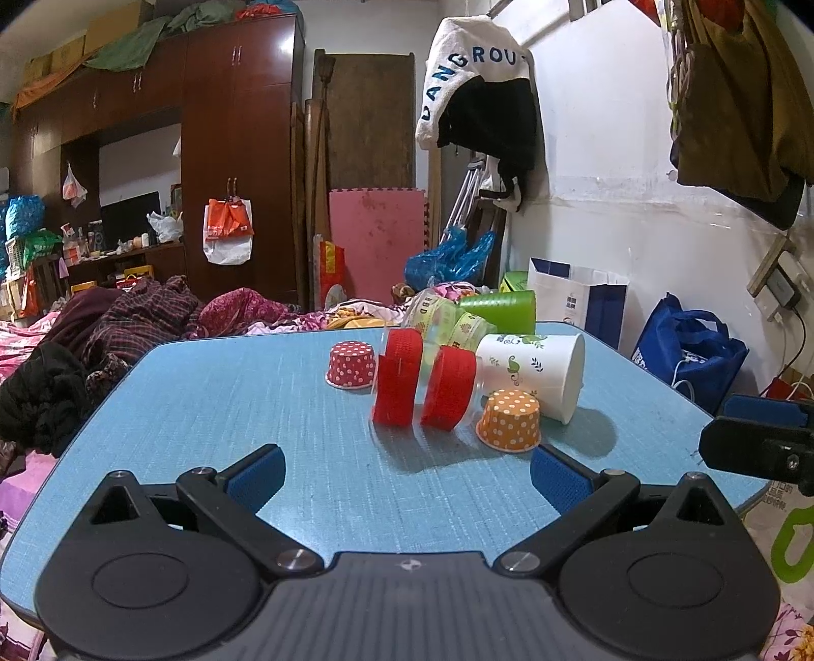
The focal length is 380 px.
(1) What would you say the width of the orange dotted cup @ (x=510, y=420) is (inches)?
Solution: My estimate is 1.7 in.
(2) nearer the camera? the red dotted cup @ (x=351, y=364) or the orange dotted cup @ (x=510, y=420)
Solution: The orange dotted cup is closer to the camera.
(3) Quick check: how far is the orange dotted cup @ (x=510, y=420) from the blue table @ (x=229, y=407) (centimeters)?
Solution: The distance is about 22.6 cm.
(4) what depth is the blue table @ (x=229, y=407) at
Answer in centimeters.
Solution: I'd say 29.8 cm.
